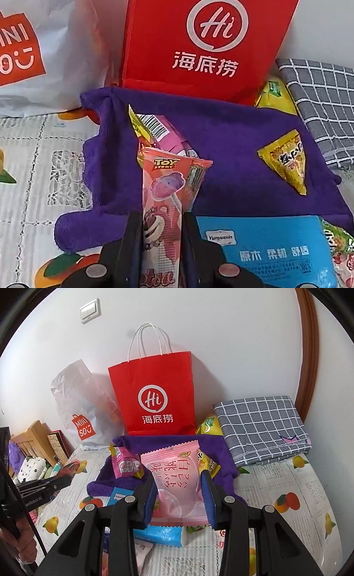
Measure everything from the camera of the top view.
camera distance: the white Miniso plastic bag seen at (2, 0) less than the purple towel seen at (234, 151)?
Yes.
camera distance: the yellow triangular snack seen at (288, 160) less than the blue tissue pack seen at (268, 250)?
No.
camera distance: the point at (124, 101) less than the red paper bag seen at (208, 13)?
No.
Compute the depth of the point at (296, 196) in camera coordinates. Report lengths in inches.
13.3 inches.
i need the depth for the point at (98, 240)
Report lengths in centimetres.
22.4 centimetres.
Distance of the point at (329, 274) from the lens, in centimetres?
20.5 centimetres.
